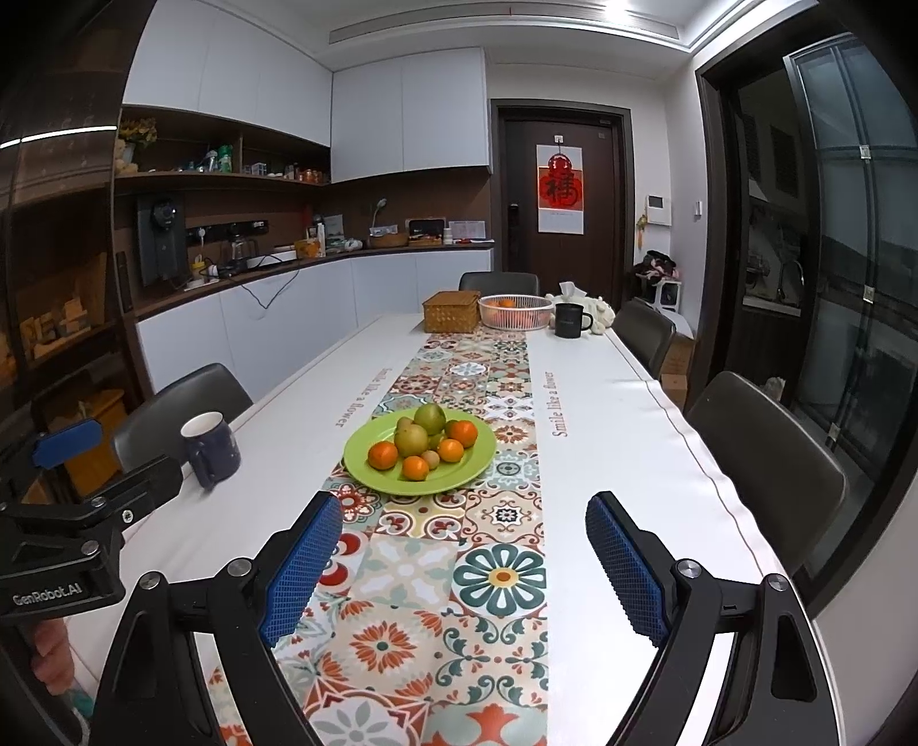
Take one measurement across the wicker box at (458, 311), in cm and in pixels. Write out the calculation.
Actual size ≈ 17.1 cm
Opposite edges: (424, 311), (478, 311)
Size in the image = 478 − 424 = 54 px
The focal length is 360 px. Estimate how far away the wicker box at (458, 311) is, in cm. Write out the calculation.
Depth = focal length × actual size ÷ size in the image = 360 × 17.1 ÷ 54 = 114.0 cm
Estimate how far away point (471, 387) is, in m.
0.729
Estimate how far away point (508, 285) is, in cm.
151.4
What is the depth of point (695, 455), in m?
0.472
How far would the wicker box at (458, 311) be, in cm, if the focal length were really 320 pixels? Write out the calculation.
Depth = focal length × actual size ÷ size in the image = 320 × 17.1 ÷ 54 = 101.3 cm
